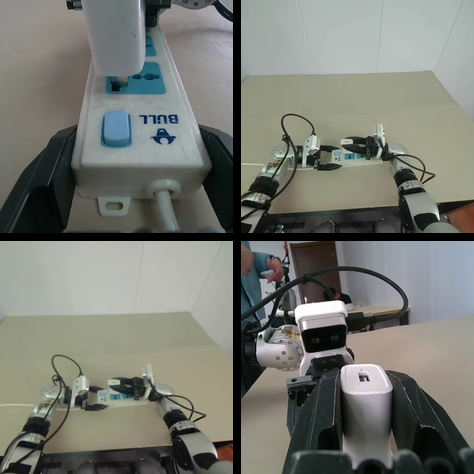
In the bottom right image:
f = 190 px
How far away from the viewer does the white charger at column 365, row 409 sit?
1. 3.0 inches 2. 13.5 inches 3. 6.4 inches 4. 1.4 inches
1
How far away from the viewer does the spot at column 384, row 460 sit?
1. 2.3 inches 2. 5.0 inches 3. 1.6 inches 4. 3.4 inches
4
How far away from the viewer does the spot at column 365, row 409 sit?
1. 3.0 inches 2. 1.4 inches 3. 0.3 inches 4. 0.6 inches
1
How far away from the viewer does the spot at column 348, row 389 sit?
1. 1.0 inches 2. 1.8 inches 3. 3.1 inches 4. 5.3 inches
3
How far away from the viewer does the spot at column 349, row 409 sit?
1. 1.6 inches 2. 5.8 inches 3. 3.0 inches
3
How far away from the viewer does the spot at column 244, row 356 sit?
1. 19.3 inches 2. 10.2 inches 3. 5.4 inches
2
